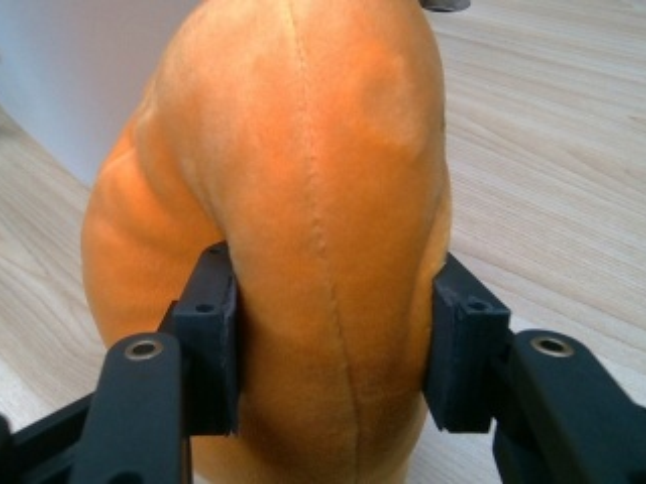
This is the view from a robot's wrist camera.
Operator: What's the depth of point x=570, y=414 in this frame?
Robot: 5.5 cm
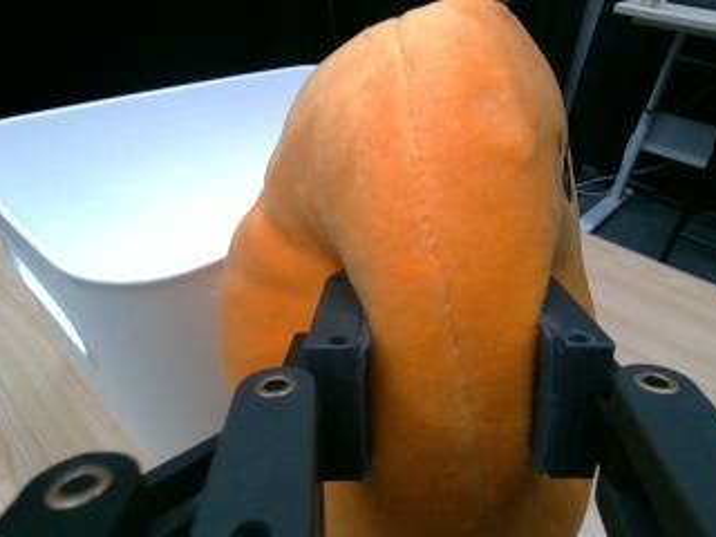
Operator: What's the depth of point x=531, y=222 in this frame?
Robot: 7.4 cm
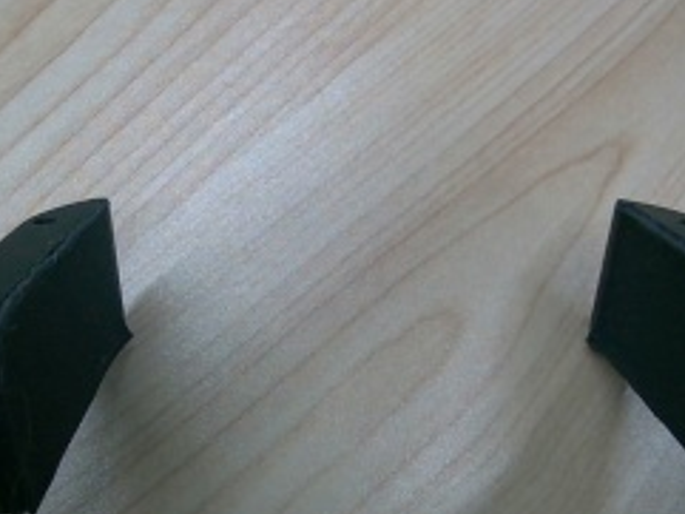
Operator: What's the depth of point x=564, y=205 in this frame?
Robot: 11.7 cm
